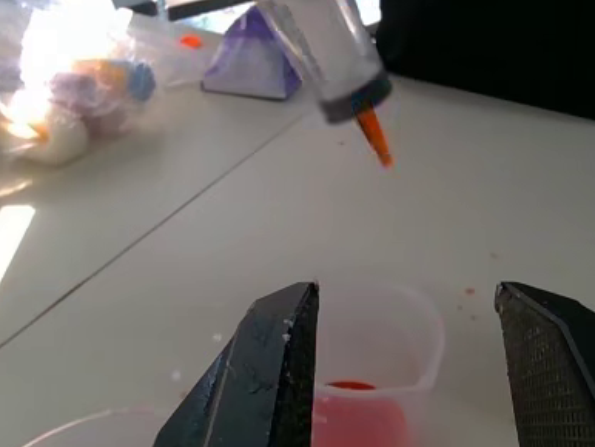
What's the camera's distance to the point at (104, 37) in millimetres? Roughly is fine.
588 millimetres
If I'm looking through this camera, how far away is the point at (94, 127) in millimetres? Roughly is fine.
554 millimetres
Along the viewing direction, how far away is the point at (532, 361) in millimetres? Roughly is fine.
83 millimetres
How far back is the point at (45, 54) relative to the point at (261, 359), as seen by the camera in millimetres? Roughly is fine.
467 millimetres
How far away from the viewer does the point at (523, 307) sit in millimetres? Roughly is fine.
86 millimetres
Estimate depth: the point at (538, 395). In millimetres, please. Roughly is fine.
81 millimetres
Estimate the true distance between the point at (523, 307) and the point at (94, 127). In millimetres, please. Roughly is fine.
521 millimetres
